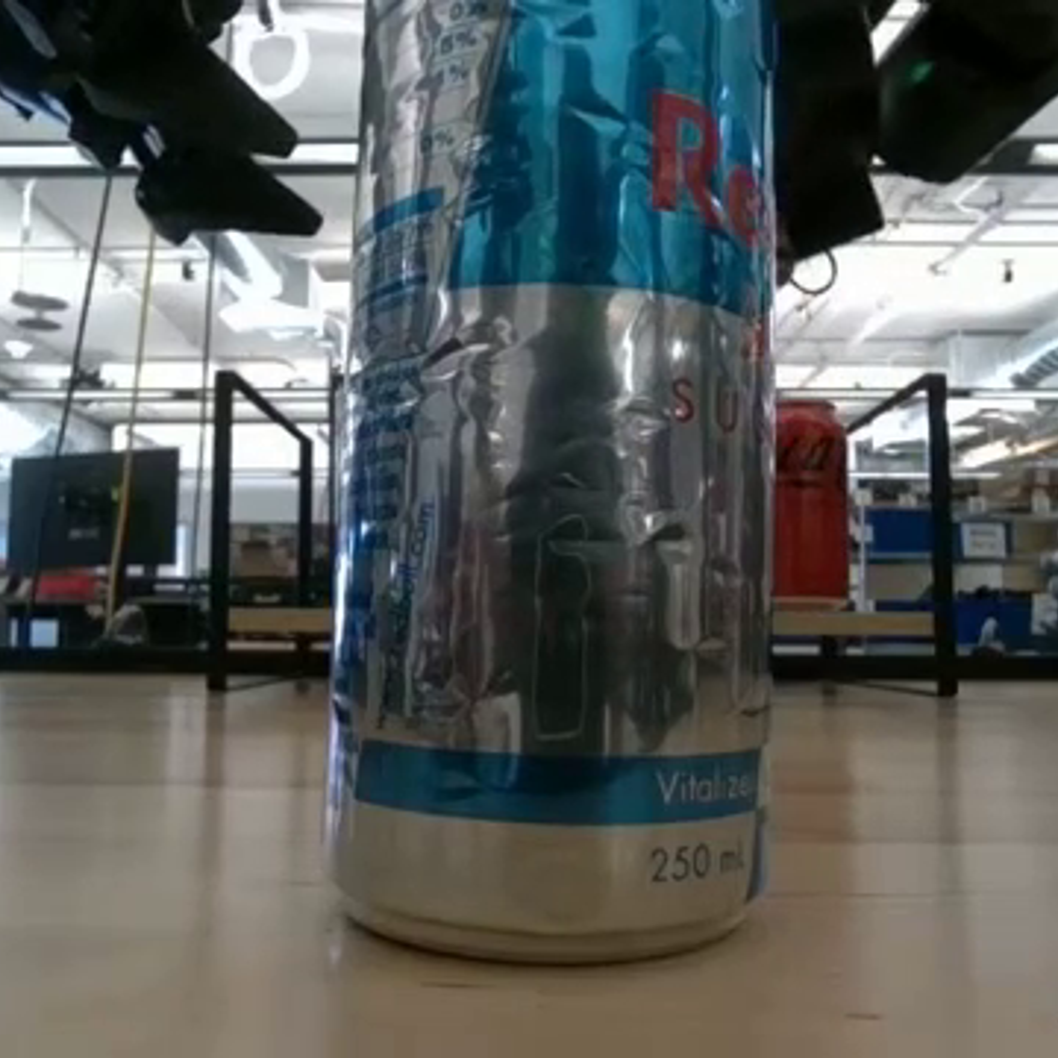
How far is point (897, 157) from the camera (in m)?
0.37
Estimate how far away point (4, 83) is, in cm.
41.5
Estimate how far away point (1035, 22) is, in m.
0.31
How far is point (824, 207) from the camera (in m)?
0.35
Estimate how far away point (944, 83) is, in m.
0.33
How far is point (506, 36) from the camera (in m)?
0.24
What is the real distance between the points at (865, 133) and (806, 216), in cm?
3.4
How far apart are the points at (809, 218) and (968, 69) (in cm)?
6.8
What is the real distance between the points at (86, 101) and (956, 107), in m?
0.34
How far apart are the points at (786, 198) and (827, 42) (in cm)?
10.1
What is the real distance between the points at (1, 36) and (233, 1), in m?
0.11
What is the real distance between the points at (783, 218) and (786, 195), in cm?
1.4
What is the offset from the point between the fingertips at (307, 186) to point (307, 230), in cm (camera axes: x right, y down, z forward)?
-0.7, 1.0, 3.1
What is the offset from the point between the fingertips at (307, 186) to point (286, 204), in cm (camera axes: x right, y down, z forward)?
-1.7, -0.3, 3.2
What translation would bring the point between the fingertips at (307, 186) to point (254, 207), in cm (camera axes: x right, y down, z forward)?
-3.2, -0.2, 3.3
